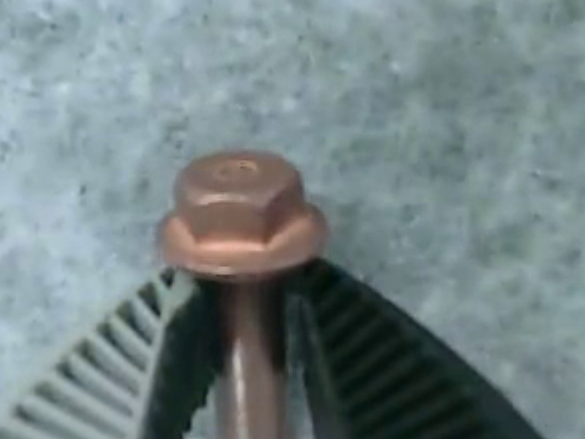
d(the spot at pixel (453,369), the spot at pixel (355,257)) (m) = 0.03
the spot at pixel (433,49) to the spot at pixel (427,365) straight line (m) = 0.04
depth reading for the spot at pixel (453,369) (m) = 0.10
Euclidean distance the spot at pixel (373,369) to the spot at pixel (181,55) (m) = 0.05
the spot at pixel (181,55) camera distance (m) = 0.12
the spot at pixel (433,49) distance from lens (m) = 0.12
